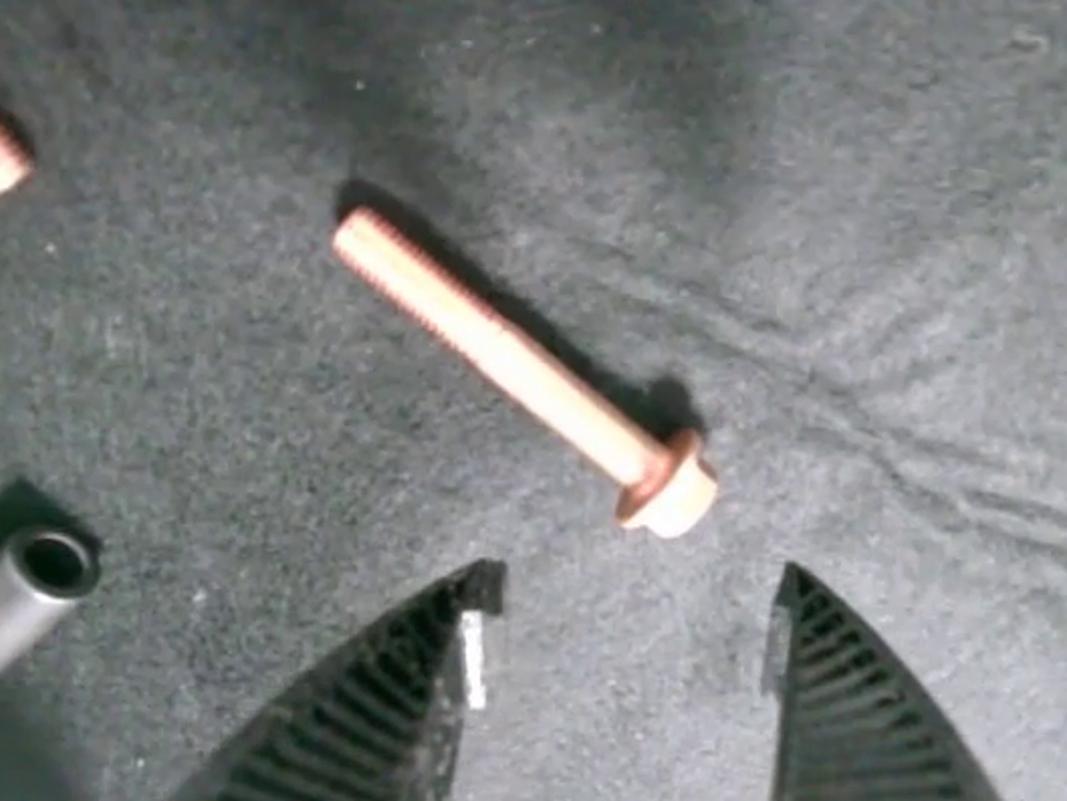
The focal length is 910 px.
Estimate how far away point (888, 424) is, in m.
0.17
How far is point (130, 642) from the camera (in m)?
0.20
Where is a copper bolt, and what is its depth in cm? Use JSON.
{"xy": [521, 370], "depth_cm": 15.7}
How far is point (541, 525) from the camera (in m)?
0.18
